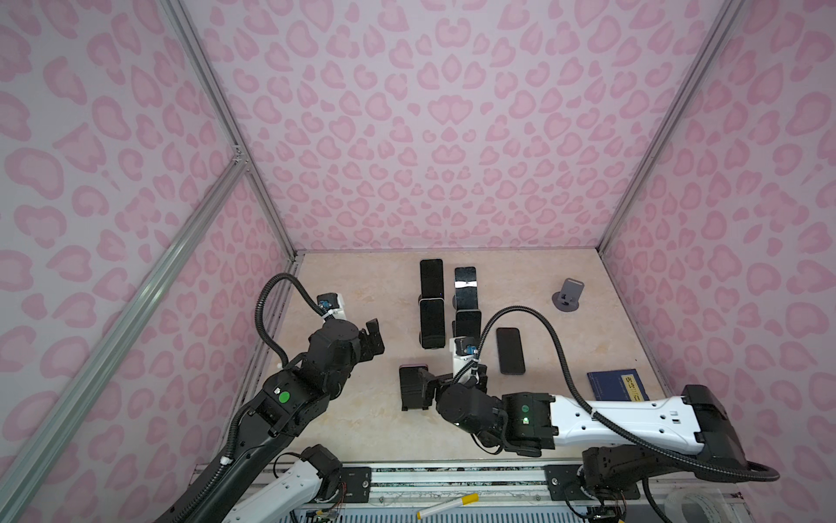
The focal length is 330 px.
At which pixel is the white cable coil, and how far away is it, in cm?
(714, 500), 68.9 cm
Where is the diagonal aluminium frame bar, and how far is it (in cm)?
(236, 166), 89.2 cm
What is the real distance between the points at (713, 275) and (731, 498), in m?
0.513
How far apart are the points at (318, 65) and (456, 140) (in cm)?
40.1
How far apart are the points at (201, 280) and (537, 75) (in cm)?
98.7
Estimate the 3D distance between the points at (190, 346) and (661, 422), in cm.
92.9
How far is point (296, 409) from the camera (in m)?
0.443
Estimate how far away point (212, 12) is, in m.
0.711
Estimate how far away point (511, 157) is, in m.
0.990
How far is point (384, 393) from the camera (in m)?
0.887
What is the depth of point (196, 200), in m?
0.784
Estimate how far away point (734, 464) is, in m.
0.395
